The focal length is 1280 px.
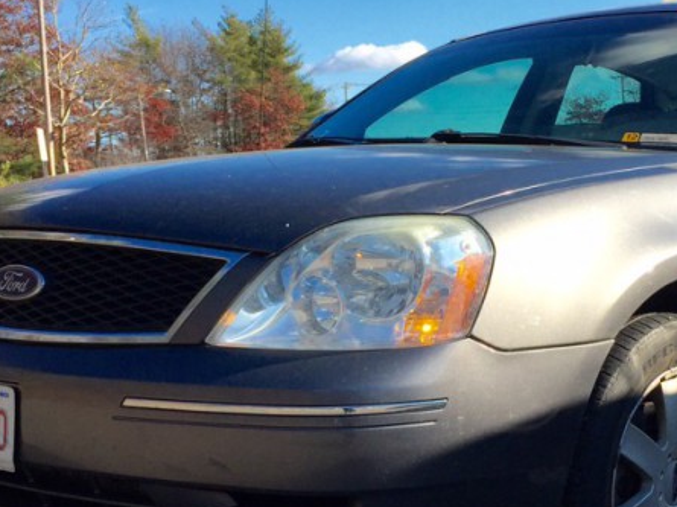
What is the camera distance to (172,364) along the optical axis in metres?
2.36

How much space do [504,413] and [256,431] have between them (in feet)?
1.50

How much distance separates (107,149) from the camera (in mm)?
51738

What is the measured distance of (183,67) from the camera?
62.0 meters

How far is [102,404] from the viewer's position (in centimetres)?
240

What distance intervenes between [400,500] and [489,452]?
0.62 ft

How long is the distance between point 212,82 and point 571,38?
58.5 m

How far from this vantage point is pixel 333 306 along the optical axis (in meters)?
2.35

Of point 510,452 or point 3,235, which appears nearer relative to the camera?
point 510,452

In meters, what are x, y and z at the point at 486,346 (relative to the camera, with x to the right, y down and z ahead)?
(0.27, 0.17, 2.34)

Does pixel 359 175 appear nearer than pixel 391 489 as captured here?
No

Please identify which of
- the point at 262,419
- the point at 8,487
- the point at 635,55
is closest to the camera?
the point at 262,419

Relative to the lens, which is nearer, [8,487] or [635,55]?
[8,487]

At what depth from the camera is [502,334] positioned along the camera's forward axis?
7.76 feet

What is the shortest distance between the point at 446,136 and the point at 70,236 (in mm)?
1295

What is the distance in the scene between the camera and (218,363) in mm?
2328

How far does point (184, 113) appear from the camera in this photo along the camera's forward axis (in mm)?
60284

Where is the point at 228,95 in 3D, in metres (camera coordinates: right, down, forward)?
(-4.98, -7.29, 60.39)

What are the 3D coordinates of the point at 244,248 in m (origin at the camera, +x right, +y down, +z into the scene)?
(-0.17, -0.01, 2.44)

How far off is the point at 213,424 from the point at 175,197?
2.01 ft

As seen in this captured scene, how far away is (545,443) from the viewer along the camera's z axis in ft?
7.93

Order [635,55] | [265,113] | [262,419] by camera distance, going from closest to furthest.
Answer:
[262,419]
[635,55]
[265,113]

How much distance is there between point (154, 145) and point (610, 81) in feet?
171
